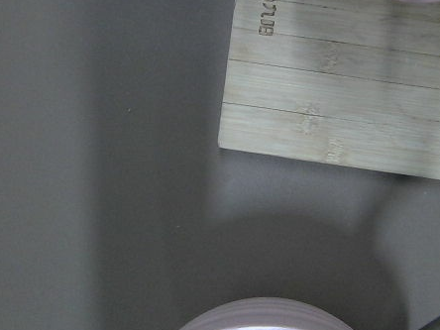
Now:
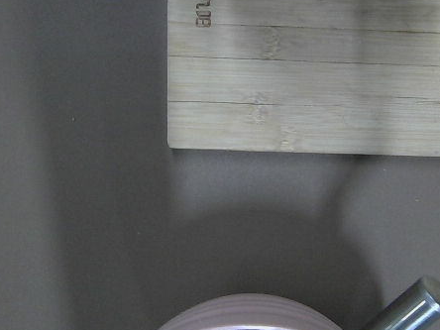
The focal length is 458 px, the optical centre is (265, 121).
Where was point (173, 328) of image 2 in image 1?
[208, 322]
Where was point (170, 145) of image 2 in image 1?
[220, 144]
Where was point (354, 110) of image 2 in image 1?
[402, 131]
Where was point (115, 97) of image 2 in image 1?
[172, 93]
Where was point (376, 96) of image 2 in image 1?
[425, 119]
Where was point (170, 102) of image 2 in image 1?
[225, 103]
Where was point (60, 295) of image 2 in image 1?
[96, 277]
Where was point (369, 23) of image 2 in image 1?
[426, 47]
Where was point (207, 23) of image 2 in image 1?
[270, 32]
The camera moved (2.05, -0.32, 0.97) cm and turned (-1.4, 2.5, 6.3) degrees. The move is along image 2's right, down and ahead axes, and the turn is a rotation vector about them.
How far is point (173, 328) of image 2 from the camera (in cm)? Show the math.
Match in image 1: (208, 322)
Lens distortion: small
Corrected for the turn = (208, 322) rotated by (1.4, -2.5, -6.3) degrees = (210, 316)
Parallax in x = 210 - 173 = 37 px
Pixels from centre = 210 - 265 = -55 px
Depth = (focal length * move right - pixels from centre * move ahead) / parallax = (458 * 2.05 - (-55) * 0.97) / 37 = (938.9 - (-53.35)) / 37 = 992.25 / 37 = 26.8 cm
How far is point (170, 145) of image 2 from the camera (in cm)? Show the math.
Match in image 1: (220, 144)
Lens distortion: small
Corrected for the turn = (220, 144) rotated by (1.4, -2.5, -6.3) degrees = (202, 139)
Parallax in x = 202 - 170 = 32 px
Pixels from centre = 202 - 265 = -63 px
Depth = (focal length * move right - pixels from centre * move ahead) / parallax = (458 * 2.05 - (-63) * 0.97) / 32 = (938.9 - (-61.11)) / 32 = 1000.01 / 32 = 31.3 cm
